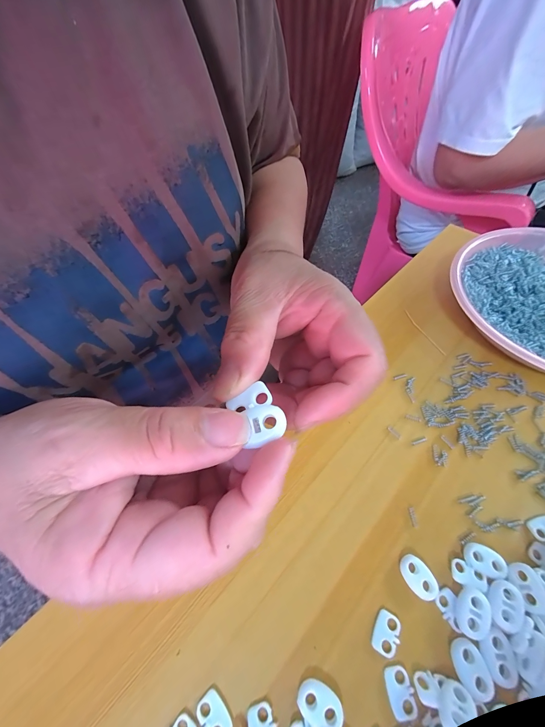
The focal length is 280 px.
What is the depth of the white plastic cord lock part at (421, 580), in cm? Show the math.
Opposite edges: (403, 556), (434, 600)
Real size: about 3.2 cm
Size in pixels = sqrt((434 - 403)^2 + (600 - 556)^2) = 54 px
Depth = focal length * real size / size in pixels = 280 * 3.2 / 54 = 16.6 cm
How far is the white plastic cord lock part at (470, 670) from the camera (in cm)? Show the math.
Opposite edges: (456, 638), (488, 702)
Real size: about 3.6 cm
Size in pixels = sqrt((488 - 456)^2 + (702 - 638)^2) = 72 px
Depth = focal length * real size / size in pixels = 280 * 3.6 / 72 = 14.0 cm
